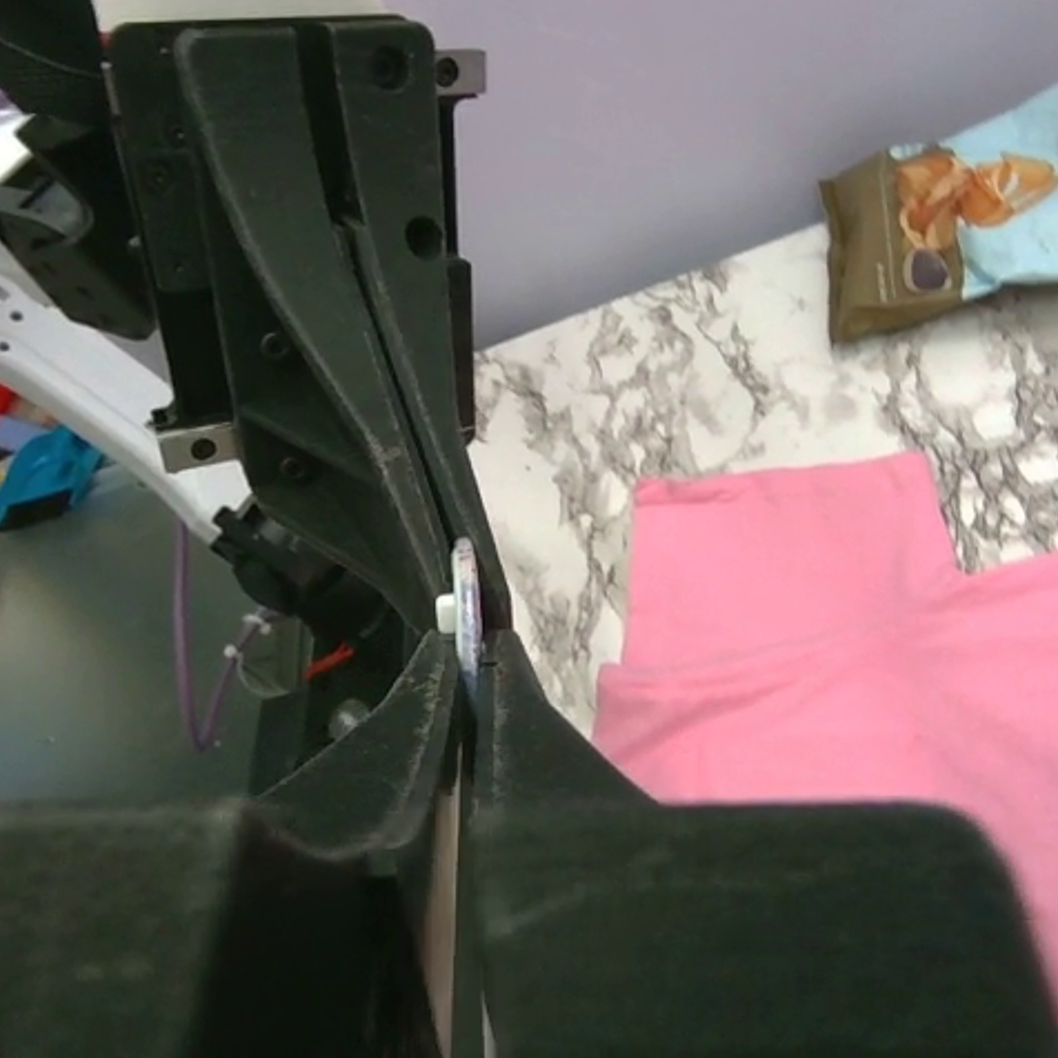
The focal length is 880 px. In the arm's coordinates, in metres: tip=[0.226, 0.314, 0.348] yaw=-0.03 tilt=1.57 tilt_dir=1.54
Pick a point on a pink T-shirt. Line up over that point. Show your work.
Pink T-shirt: at (1036, 696)
Where the gripper would land: (764, 1024)
Error right in the image ~ 0.158 m
Error up in the image ~ 0.129 m
Image right, in the arm's axes = (cos(yaw), sin(yaw)) = (cos(-0.03), sin(-0.03)) = (1.000, -0.030)
Image up, in the arm's axes = (-sin(yaw), cos(yaw)) = (0.030, 1.000)
Move = error right * image right + error up * image up = 0.158 * (1.000, -0.030) + 0.129 * (0.030, 1.000) = (0.162, 0.124) m
Target = tip + move = (0.226, 0.314) + (0.162, 0.124) = (0.388, 0.438) m
Distance to move = sqrt(0.162**2 + 0.124**2) = 0.204 m
Lined up to begin with (within 0.02 m)? 0.204 >= 0.02, so no
